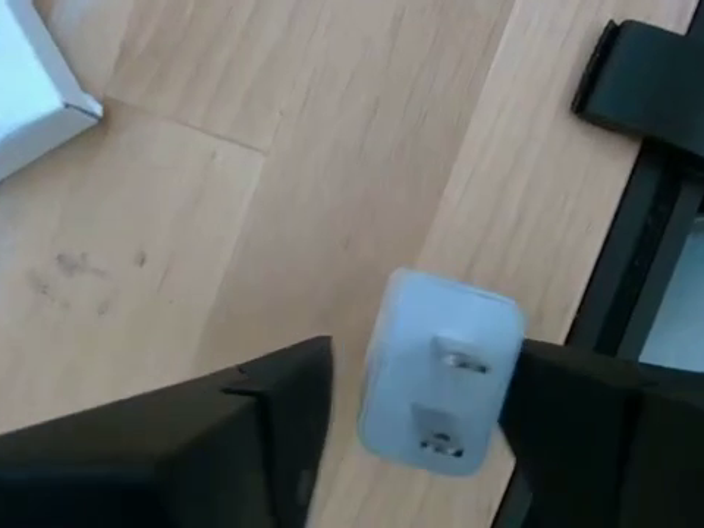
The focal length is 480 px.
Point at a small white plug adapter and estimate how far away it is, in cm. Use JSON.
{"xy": [449, 332], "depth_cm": 8.2}
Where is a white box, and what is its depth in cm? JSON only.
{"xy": [9, 104], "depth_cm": 11.0}
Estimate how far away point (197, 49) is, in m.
0.125
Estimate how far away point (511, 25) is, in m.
0.123
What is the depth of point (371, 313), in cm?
12.8
